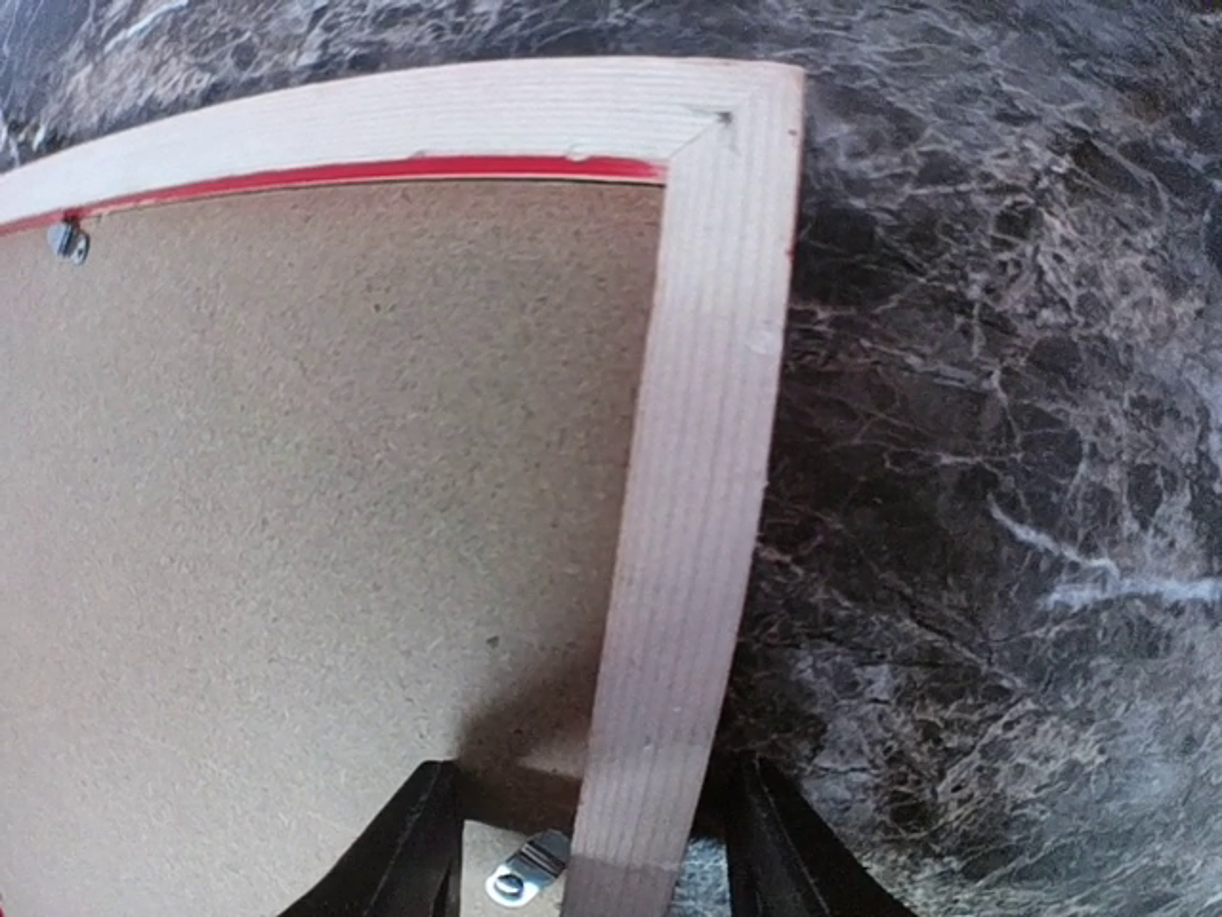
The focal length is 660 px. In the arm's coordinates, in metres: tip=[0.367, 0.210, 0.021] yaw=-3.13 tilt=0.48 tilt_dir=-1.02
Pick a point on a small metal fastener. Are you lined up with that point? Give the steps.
Small metal fastener: at (541, 858)
Spot straight below the gripper: (596, 792)
Offset right in the picture ~ -0.008 m
Offset up in the picture ~ -0.013 m
Picture right, in the arm's axes = (cos(yaw), sin(yaw)) = (cos(-3.13), sin(-3.13)) = (-1.000, -0.012)
Picture up, in the arm's axes = (-sin(yaw), cos(yaw)) = (0.012, -1.000)
Move = offset right * picture right + offset up * picture up = -0.008 * (-1.000, -0.012) + (-0.013) * (0.012, -1.000) = (0.008, 0.013) m
Goal = tip + move = (0.367, 0.210) + (0.008, 0.013) = (0.375, 0.223) m
Length of the move = sqrt(0.008**2 + 0.013**2) = 0.015 m
Lined up (within 0.02 m)? 0.015 < 0.02, so yes
